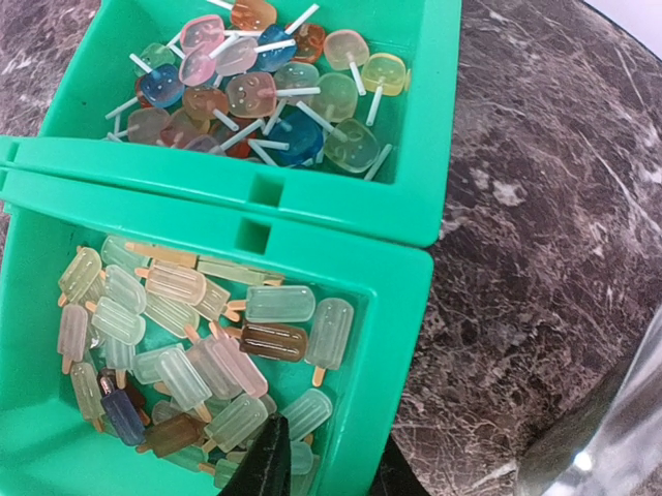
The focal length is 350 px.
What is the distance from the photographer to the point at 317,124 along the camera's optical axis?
0.139m

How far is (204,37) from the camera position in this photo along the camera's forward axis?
0.473 feet

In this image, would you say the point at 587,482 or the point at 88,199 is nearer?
the point at 88,199

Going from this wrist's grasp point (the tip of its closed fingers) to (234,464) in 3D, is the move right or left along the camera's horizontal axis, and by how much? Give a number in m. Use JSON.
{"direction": "left", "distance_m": 0.037}

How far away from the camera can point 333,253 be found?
0.067m

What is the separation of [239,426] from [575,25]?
289 millimetres

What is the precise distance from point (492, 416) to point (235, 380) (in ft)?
0.367

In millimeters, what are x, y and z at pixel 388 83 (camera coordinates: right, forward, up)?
(28, 138, 70)

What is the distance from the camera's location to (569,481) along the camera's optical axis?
0.351ft

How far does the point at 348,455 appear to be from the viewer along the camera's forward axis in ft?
0.209

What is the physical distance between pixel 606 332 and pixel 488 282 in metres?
0.072

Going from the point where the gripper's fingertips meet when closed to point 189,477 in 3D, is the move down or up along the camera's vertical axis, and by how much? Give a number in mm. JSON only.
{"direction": "down", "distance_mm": 49}

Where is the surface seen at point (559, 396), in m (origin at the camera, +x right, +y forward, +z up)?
(0.110, 0.129, -0.068)

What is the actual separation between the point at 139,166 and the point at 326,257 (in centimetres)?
4.9

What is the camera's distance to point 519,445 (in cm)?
12.7

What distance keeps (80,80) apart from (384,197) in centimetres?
15.4

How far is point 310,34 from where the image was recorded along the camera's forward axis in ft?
0.473

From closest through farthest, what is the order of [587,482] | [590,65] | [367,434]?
[367,434] → [587,482] → [590,65]

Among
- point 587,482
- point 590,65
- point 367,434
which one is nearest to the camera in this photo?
point 367,434

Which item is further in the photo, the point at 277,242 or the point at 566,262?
the point at 566,262

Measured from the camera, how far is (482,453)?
0.423ft

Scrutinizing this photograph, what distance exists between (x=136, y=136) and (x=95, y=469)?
151mm

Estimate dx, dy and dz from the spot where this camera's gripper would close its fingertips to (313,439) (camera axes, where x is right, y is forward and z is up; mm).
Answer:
(-3, 36, -25)

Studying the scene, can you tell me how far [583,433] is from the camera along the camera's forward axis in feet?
0.273

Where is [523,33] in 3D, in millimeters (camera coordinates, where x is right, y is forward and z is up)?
(116, 154, 123)

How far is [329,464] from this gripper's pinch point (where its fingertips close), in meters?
0.031

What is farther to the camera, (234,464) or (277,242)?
(234,464)
